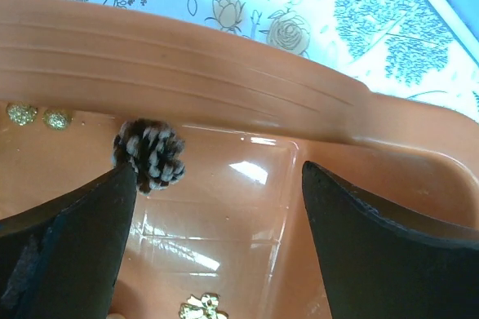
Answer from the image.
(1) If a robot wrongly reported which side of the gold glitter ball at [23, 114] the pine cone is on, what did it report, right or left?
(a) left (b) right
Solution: (a) left
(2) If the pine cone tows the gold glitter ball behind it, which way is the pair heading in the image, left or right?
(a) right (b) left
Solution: (a) right
